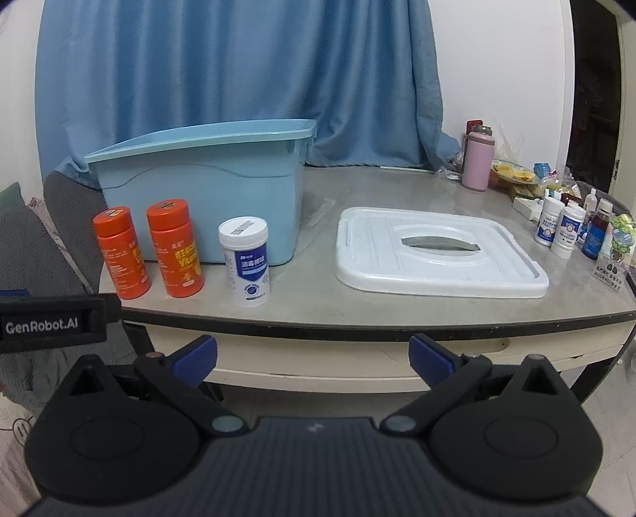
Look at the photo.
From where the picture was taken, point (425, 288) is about 320mm away.
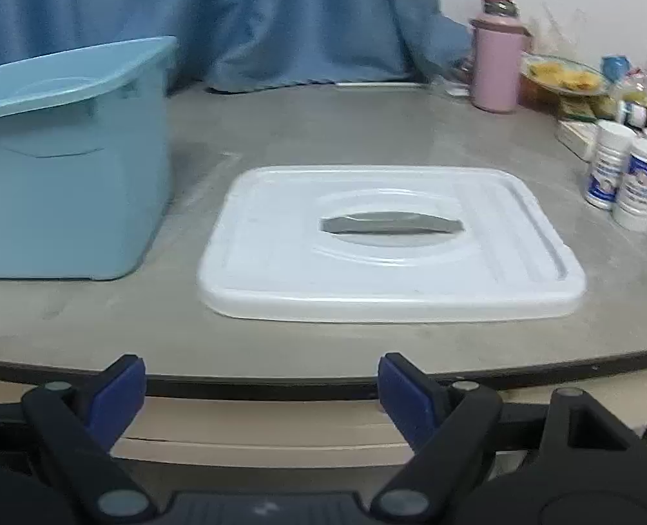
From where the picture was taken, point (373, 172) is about 488mm away.
